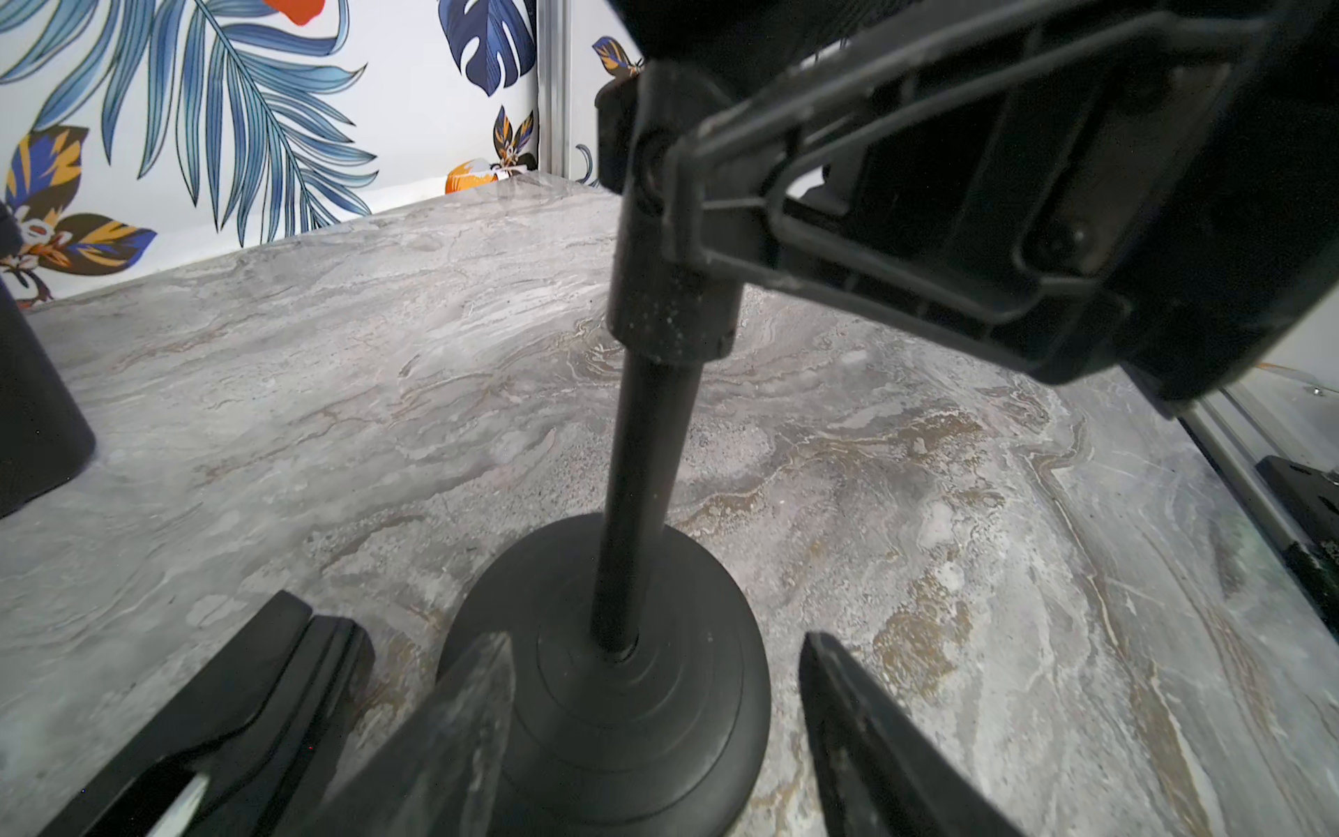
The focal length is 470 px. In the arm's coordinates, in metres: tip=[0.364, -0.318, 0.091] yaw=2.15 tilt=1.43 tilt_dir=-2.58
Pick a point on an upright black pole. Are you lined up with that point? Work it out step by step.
Upright black pole: pixel (648, 462)
Going straight down, the gripper lands at: (631, 790)
Error right in the picture ≈ -0.007 m (measured parallel to the ground, though from here the point appears right of the landing spot)
Error up in the picture ≈ 0.025 m
Picture right, in the arm's axes = (cos(yaw), sin(yaw)) = (cos(2.15), sin(2.15)) = (-0.547, 0.837)
Picture up, in the arm's axes = (-sin(yaw), cos(yaw)) = (-0.837, -0.547)
Move = error right × picture right + error up × picture up = -0.007 × (-0.547, 0.837) + 0.025 × (-0.837, -0.547) = (-0.017, -0.020) m
Goal = tip + move = (0.364, -0.318) + (-0.017, -0.020) = (0.347, -0.338) m
Distance to move = √((-0.017)² + (-0.020)²) = 0.026 m
Lined up (within 0.02 m)? 0.026 ≥ 0.02, so no
